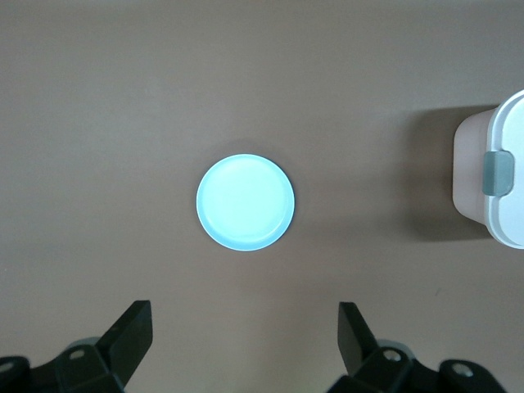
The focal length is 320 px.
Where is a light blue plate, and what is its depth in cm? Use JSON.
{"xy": [246, 202], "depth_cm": 61.7}
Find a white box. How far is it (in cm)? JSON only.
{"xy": [503, 176], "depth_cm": 45.4}
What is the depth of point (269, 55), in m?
0.580
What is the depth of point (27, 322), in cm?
65.8
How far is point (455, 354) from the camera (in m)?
0.669
